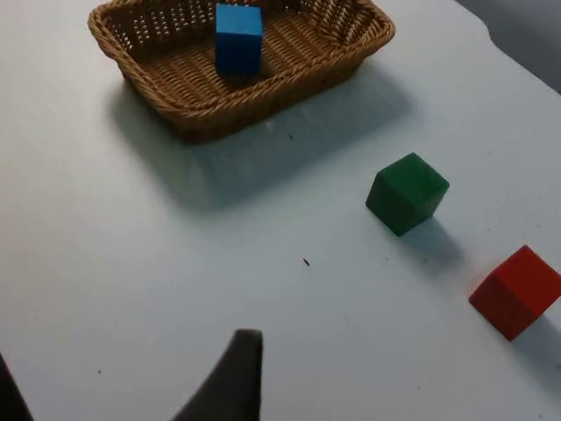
<question>the blue cube at (237,37) further than 17 inches from cam
A: Yes
B: No</question>
<answer>A</answer>
<question>Report the depth value at the spot at (395,233).
A: 41.3 inches
B: 20.5 inches</question>
<answer>B</answer>
<question>The spot at (222,138) and the spot at (527,259): which one is nearer to the camera?
A: the spot at (527,259)
B: the spot at (222,138)</question>
<answer>A</answer>
<question>If I'm looking through this camera, how far away is the basket at (289,74)?
A: 36.6 inches
B: 12.1 inches
C: 21.1 inches
D: 7.0 inches</question>
<answer>C</answer>
<question>How far away does the spot at (277,146) sit from the point where this was shot?
A: 10.6 inches
B: 47.8 inches
C: 22.5 inches</question>
<answer>C</answer>
